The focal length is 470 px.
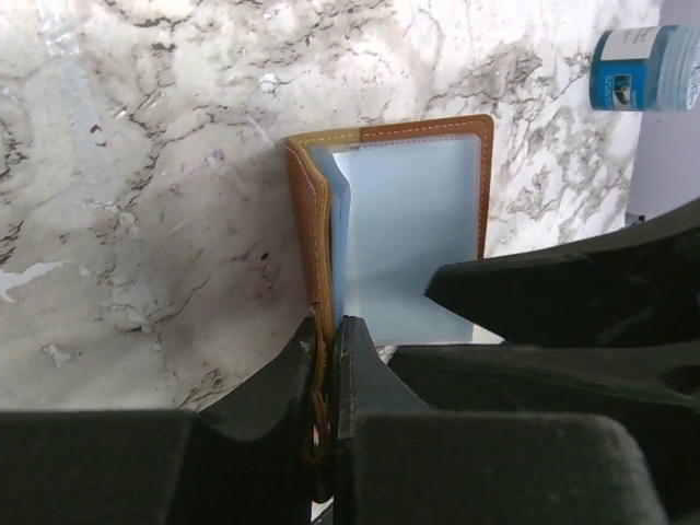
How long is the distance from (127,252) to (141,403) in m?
0.053

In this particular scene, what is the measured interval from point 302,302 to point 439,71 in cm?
13.4

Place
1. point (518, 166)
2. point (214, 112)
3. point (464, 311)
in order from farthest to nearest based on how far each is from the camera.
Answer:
1. point (518, 166)
2. point (464, 311)
3. point (214, 112)

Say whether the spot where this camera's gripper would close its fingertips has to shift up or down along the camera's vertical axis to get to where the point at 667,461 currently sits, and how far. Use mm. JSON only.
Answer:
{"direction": "down", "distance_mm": 29}

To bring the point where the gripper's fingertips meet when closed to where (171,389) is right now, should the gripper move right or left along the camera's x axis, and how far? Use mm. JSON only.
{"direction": "left", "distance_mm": 57}

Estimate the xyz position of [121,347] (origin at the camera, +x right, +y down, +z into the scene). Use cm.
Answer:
(-7.2, 2.7, 14.9)

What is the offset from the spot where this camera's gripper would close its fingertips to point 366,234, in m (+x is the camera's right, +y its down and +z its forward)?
(0.013, -0.032, 0.047)

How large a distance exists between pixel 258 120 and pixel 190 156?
2.9cm

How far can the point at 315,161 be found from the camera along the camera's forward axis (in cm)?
15.4

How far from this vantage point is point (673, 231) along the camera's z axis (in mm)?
147

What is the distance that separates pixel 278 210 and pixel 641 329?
0.138 m

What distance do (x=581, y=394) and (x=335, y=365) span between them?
0.063m

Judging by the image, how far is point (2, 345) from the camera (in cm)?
12.4

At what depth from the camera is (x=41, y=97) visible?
118 millimetres

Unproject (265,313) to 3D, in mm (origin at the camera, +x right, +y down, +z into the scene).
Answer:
(-34, 20, 189)

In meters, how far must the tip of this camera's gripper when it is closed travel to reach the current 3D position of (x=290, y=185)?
0.062

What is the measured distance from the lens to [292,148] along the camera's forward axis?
0.169 meters

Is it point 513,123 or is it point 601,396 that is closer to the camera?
point 601,396

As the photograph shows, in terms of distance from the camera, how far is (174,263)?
155 millimetres

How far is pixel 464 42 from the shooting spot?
24.7 cm

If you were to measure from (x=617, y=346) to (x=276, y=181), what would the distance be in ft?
0.460

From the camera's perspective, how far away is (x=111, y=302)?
14.3 cm

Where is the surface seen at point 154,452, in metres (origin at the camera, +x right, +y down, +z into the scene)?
(-0.013, 0.013, 0.032)

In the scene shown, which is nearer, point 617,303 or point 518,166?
point 617,303

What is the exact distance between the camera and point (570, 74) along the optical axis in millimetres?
359

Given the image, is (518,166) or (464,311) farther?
(518,166)

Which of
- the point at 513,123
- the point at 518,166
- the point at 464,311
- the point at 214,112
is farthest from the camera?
the point at 518,166
